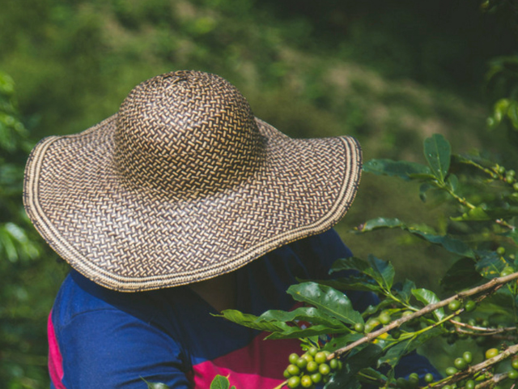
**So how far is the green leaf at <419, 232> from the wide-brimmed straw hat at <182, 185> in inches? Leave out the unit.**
12.1

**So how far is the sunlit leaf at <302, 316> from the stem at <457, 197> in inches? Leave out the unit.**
13.0

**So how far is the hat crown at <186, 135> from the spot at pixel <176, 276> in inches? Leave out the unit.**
6.9

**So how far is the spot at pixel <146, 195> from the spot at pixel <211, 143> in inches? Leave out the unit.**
4.4

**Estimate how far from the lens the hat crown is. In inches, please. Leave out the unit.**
43.7

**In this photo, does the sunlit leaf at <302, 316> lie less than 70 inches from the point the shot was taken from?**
yes

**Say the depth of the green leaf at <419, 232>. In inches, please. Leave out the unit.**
44.4

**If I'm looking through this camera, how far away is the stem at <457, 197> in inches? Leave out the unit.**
45.0

